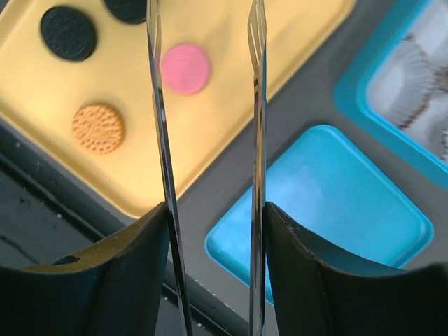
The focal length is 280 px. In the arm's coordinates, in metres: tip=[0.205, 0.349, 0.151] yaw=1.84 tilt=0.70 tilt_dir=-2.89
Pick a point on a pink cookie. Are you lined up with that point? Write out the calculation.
Pink cookie: pixel (185, 68)
Where the gripper would land if lowered straight down: (216, 167)
Error right in the image ≈ -0.029 m
Error up in the image ≈ 0.094 m
Image right, in the arm's axes = (cos(yaw), sin(yaw)) = (cos(1.84), sin(1.84)) = (-0.266, 0.964)
Image up, in the arm's axes = (-sin(yaw), cos(yaw)) = (-0.964, -0.266)
Move = error right · image right + error up · image up = -0.029 · (-0.266, 0.964) + 0.094 · (-0.964, -0.266) = (-0.083, -0.053) m
Target = tip + move = (0.205, 0.349) + (-0.083, -0.053) = (0.122, 0.296) m
Distance to move = √((-0.083)² + (-0.053)²) = 0.098 m
Lined up (within 0.02 m)? 0.098 ≥ 0.02, so no
